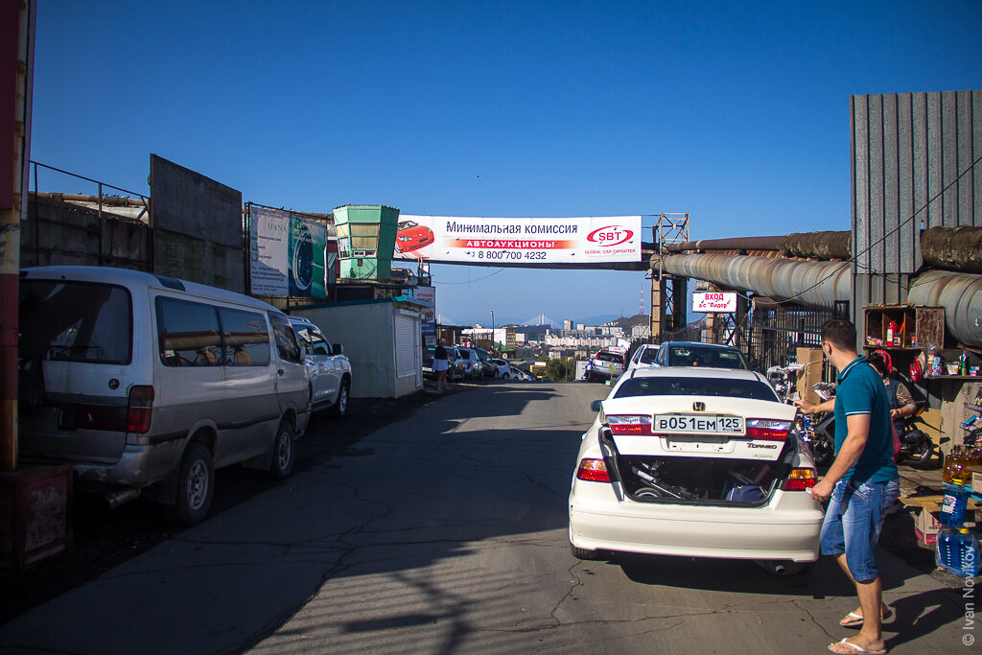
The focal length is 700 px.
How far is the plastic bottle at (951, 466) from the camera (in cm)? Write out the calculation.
Edges: (955, 445), (952, 483)
True span: about 37.8 cm
Span in the image = sqrt((955 - 952)^2 + (483 - 445)^2) = 38 px
Depth = focal length * true span / span in the image = 700 * 37.8 / 38 = 696.3 cm
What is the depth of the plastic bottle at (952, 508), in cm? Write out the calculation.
Edges: (957, 483), (951, 527)
True span: about 32.0 cm
Span in the image = sqrt((957 - 951)^2 + (527 - 483)^2) = 44 px
Depth = focal length * true span / span in the image = 700 * 32.0 / 44 = 509.1 cm
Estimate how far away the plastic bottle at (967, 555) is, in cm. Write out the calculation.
Edges: (967, 528), (967, 577)
True span: about 33.1 cm
Span in the image = 577 - 528 = 49 px
Depth = focal length * true span / span in the image = 700 * 33.1 / 49 = 472.9 cm
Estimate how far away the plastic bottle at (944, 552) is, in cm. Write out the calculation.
Edges: (947, 527), (942, 570)
True span: about 29.6 cm
Span in the image = sqrt((947 - 942)^2 + (570 - 527)^2) = 43 px
Depth = focal length * true span / span in the image = 700 * 29.6 / 43 = 481.9 cm
